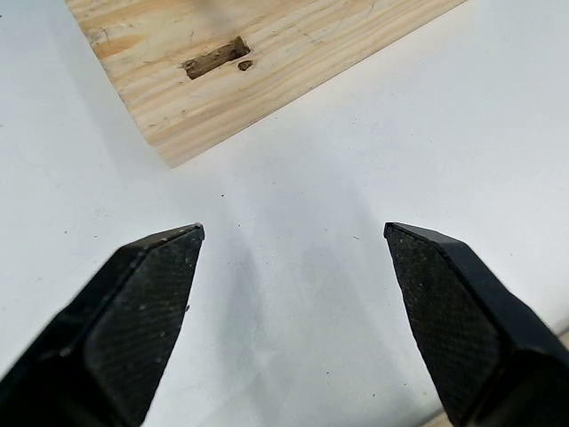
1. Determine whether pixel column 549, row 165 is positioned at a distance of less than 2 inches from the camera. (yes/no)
No
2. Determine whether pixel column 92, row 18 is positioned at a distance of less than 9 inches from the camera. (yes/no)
Yes
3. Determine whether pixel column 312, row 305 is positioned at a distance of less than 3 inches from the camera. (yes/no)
No
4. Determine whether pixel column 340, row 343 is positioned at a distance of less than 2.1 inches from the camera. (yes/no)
No
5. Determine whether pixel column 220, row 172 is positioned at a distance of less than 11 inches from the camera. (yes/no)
Yes
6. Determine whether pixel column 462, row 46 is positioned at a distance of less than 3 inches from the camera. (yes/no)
No
